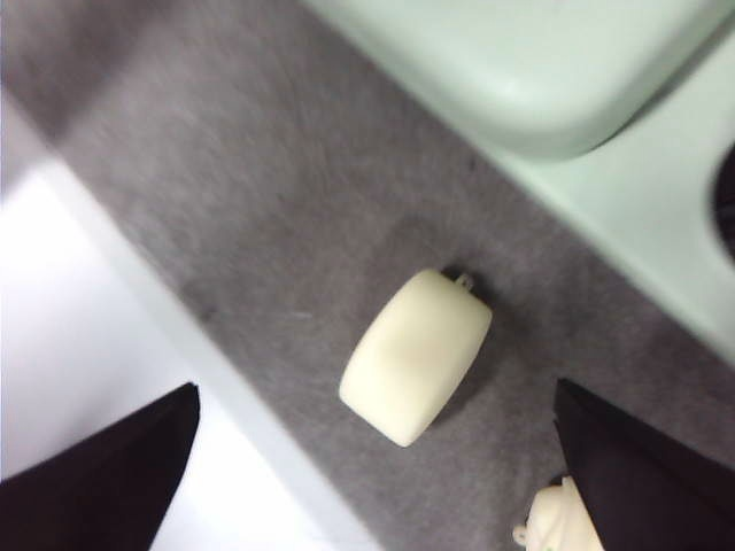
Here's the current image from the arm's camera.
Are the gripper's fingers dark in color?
Yes, the gripper's fingers are dark.
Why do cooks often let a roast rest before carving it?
Resting a roast helps it hold on to more of its juices when it is carved.
What distance separates the point at (417,357) from the camera?
176 millimeters
camera to the spot at pixel (264,370) distance pls
235 millimeters
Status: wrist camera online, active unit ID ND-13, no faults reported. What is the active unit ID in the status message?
The active unit ID is ND-13.
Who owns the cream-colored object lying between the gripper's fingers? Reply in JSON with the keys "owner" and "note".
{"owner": null, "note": "The photo can't show who owns it."}
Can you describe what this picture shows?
A gripper with two dark fingers is above a grayish-brown surface with a smooth cream-colored object on it, another cream-colored object partly in view at the bottom, a pale green item at the upper right and something white at the lower left.
Estimate the distance between the camera and the spot at pixel (317,336).
228 millimeters
